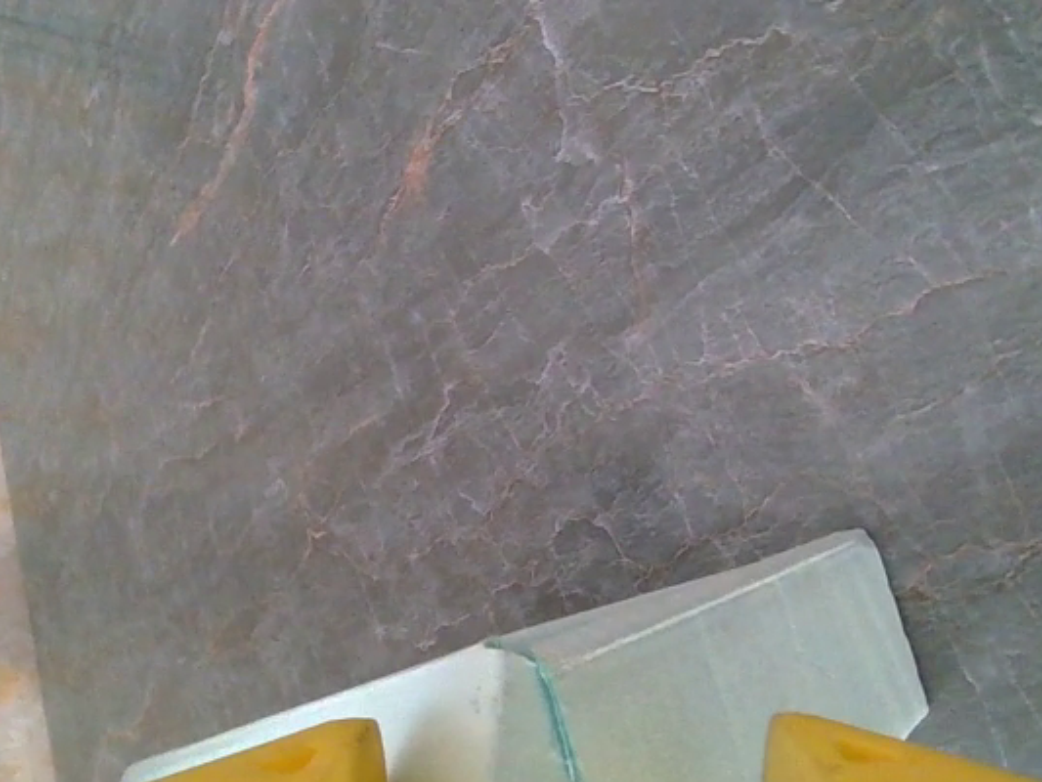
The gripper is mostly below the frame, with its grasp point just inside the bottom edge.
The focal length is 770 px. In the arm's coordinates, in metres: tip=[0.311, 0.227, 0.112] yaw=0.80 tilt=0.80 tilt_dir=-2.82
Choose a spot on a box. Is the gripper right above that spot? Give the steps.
Box: pixel (698, 706)
Going straight down, the gripper lands at: (572, 750)
Gap right in the image ≈ 0.008 m
Gap up in the image ≈ 0.002 m
Image right, in the arm's axes = (cos(yaw), sin(yaw)) = (cos(0.80), sin(0.80)) = (0.697, 0.717)
Image up, in the arm's axes = (-sin(yaw), cos(yaw)) = (-0.717, 0.697)
Move = gap right × image right + gap up × image up = 0.008 × (0.697, 0.717) + 0.002 × (-0.717, 0.697) = (0.004, 0.007) m
New position = tip + move = (0.311, 0.227) + (0.004, 0.007) = (0.315, 0.234) m
Length of the move = √(0.004² + 0.007²) = 0.008 m
Lined up (within 0.02 m)? 0.008 < 0.02, so yes
